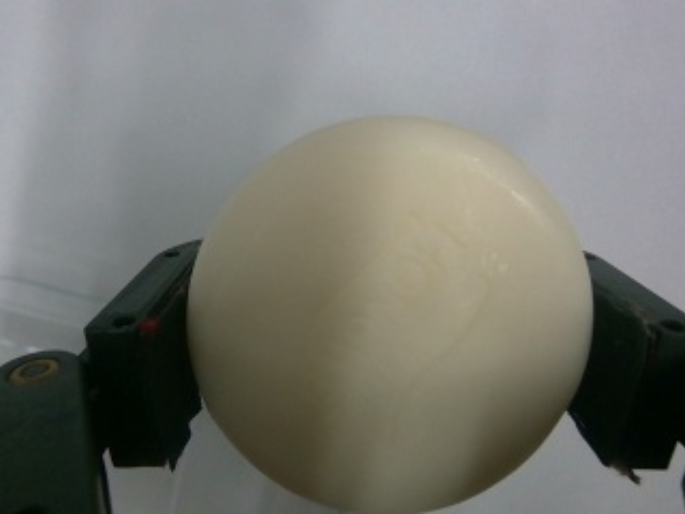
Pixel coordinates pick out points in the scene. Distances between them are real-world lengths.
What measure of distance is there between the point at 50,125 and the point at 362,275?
11.5 centimetres

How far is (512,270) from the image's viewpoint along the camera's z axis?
0.068 meters

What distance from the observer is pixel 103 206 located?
13.3cm

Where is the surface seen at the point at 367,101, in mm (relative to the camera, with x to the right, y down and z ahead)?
(7, -43, 128)

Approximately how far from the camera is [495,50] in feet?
0.414

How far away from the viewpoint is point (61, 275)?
136 millimetres

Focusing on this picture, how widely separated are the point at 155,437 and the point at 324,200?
44mm

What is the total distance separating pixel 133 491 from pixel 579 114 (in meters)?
0.174

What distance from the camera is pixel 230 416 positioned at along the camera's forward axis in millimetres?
75

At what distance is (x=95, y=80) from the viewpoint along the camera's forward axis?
0.128 m

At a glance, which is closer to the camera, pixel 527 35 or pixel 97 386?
pixel 97 386

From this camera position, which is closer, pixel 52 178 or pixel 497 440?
pixel 497 440

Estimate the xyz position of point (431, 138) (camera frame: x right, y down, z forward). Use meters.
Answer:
(0.013, -0.018, 0.069)

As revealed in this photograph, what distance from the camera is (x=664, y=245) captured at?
5.21 inches

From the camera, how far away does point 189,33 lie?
0.126 meters

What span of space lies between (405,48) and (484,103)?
0.026 meters

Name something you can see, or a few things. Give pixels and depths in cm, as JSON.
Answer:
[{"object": "smooth cream ball", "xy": [390, 322], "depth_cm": 6.8}]
